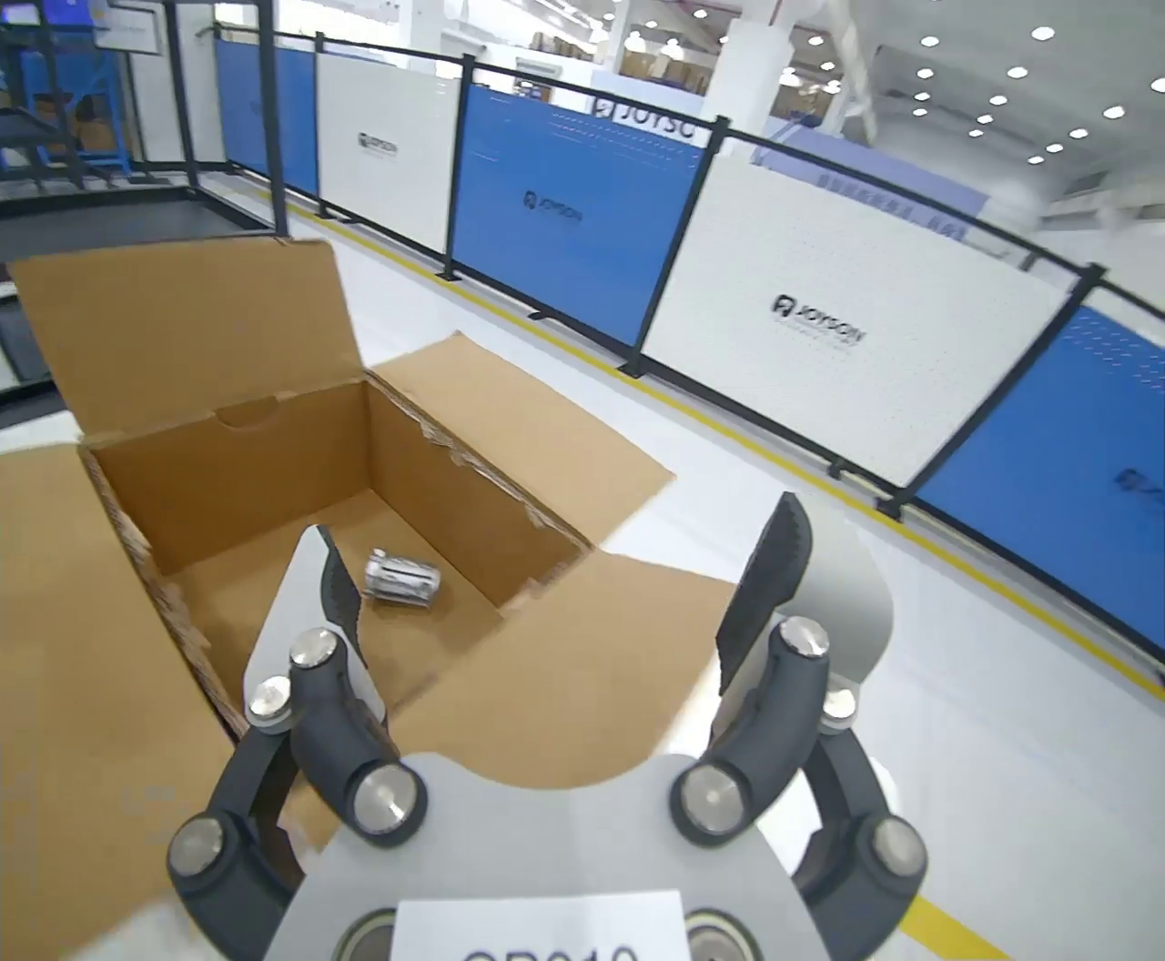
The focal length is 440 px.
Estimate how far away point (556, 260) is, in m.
2.388
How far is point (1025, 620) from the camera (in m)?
1.590
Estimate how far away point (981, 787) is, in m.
1.045
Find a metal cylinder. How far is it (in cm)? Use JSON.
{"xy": [402, 577], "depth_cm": 39.9}
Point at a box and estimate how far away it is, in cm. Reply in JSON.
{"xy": [228, 455], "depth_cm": 37.9}
